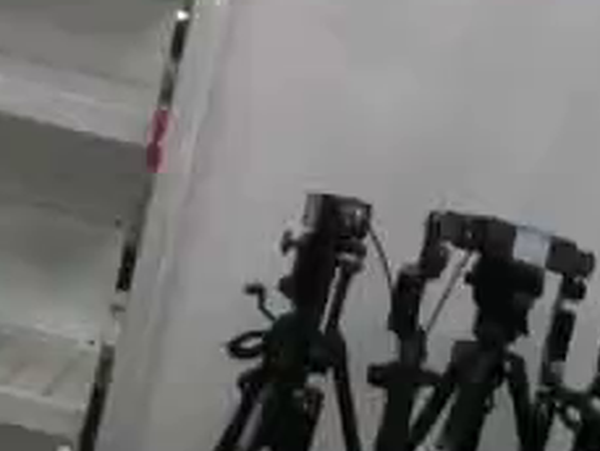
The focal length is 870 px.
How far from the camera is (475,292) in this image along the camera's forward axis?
126.0 cm

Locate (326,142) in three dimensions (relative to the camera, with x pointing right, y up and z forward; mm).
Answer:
(43, 146, 1586)

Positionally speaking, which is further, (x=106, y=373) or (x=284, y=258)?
(x=284, y=258)

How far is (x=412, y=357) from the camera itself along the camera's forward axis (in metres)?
1.170

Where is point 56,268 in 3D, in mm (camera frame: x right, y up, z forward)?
(-394, -69, 1370)

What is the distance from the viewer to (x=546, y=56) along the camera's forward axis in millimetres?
1640

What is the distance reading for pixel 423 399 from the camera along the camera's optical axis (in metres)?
1.239

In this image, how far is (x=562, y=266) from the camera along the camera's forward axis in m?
1.264

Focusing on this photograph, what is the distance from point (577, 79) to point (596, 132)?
0.101 m

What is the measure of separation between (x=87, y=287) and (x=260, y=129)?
42.6cm

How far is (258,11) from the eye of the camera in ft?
5.145

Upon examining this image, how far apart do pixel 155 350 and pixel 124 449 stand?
182mm

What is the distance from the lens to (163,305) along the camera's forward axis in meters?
1.506

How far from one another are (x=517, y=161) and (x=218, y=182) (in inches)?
21.62

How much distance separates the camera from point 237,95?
1.563 meters

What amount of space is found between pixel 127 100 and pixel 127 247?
0.530m

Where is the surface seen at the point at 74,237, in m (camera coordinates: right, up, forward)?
(-0.363, -0.019, 1.372)

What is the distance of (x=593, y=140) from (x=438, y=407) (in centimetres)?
67.7

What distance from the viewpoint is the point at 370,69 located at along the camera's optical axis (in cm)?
159.8

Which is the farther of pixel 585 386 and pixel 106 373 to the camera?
pixel 585 386
